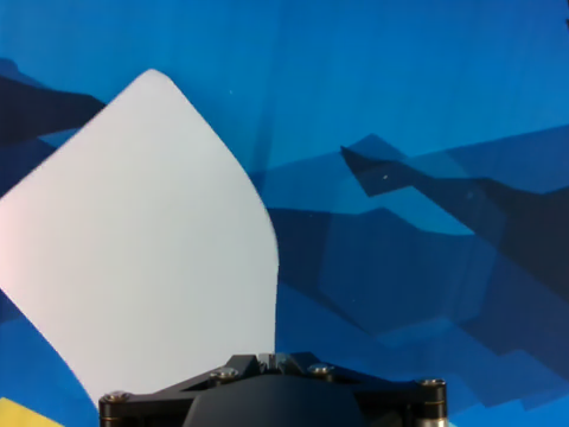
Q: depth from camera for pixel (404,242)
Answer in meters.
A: around 0.499 m
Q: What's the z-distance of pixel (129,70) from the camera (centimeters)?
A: around 42.2 cm
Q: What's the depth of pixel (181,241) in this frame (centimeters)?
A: around 44.0 cm
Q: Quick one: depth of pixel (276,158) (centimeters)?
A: around 45.9 cm
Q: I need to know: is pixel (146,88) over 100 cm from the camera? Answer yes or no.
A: no
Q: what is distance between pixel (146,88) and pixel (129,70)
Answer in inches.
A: around 0.7 in
